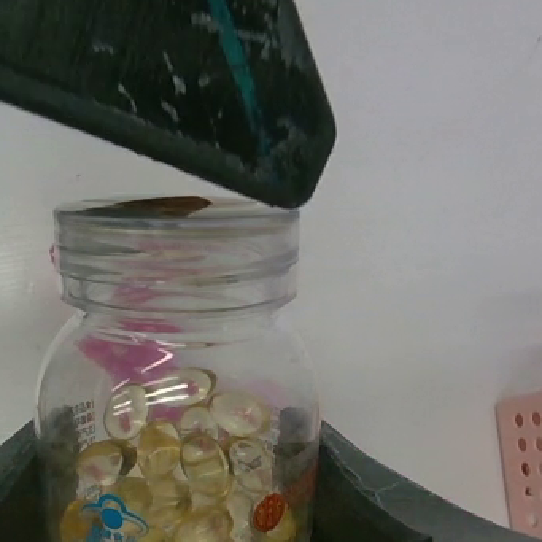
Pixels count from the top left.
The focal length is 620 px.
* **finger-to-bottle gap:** 62 millimetres
